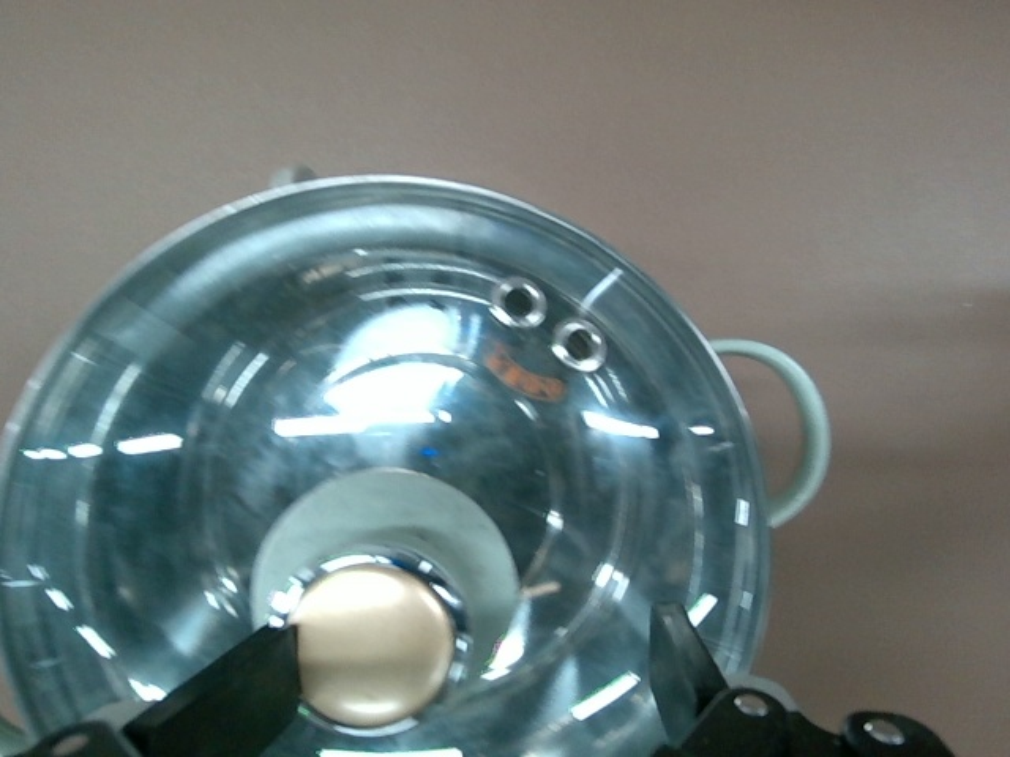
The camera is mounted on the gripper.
Give your best guess for how wide the tan knob located at [374, 644] is. Report lengths in centimetres. Just the number.
Answer:
3.6
Quick one: depth of the tan knob located at [374, 644]? Report lengths in centimetres. Just the number.
Answer:
14.0
